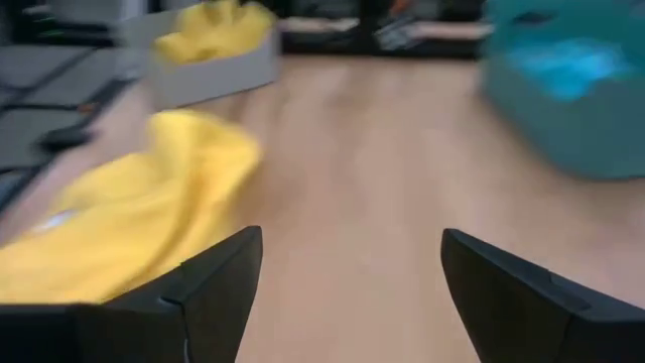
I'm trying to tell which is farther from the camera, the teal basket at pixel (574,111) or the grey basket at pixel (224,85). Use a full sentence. Comparing the teal basket at pixel (574,111) with the grey basket at pixel (224,85), the object at greater depth is the grey basket.
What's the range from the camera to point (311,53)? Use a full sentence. In this image, the depth of point (311,53) is roughly 57.2cm.
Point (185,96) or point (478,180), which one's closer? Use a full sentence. Measured from the camera, the closer of point (478,180) and point (185,96) is point (478,180).
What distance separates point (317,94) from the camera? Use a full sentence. Point (317,94) has a depth from the camera of 47.4cm.
